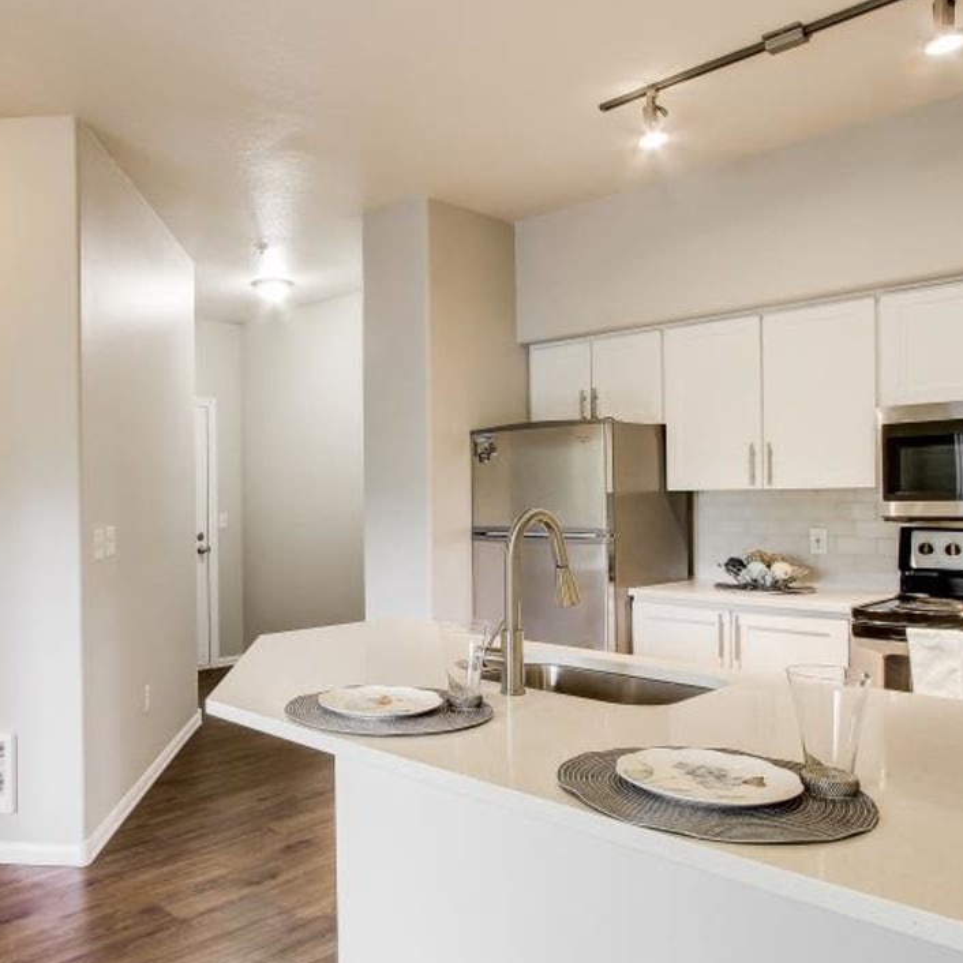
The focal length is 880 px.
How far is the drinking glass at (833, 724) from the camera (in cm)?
112.8
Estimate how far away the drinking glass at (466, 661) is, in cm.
163.0
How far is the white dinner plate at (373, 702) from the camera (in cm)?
159.0
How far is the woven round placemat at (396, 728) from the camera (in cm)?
150.5
